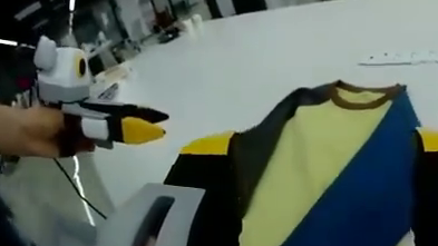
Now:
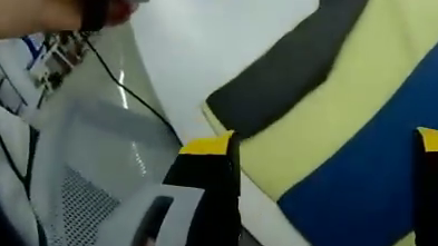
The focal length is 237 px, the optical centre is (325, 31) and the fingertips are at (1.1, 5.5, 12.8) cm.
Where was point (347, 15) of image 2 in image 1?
[259, 157]
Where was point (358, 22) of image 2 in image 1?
[269, 164]
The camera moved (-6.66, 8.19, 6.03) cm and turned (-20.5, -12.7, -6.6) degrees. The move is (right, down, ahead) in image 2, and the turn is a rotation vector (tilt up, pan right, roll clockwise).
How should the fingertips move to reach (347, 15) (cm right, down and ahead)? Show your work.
Same point in image 1: (259, 157)
Lens distortion: too large to triangulate
Depth by eye ≈ 31.9 cm
Right of the camera ≈ 3.0 cm
Down from the camera ≈ -2.3 cm
Offset = (right, down, depth) - fingertips = (3.0, -2.3, 31.9) - (1.1, 5.5, 12.8) = (1.9, -7.8, 19.1) cm
Between the fingers? no
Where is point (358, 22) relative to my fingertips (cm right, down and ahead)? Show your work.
Same point in image 1: (269, 164)
Lens distortion: too large to triangulate
Depth by eye ≈ 31.0 cm
Right of the camera = (x - centre x) × depth / focal length = (358 - 325) × 31.0 / 237 = 4.3 cm
Down from the camera = (y - centre y) × depth / focal length = (22 - 31) × 31.0 / 237 = -1.2 cm
Offset = (right, down, depth) - fingertips = (4.3, -1.2, 31.0) - (1.1, 5.5, 12.8) = (3.2, -6.7, 18.2) cm
Between the fingers? no
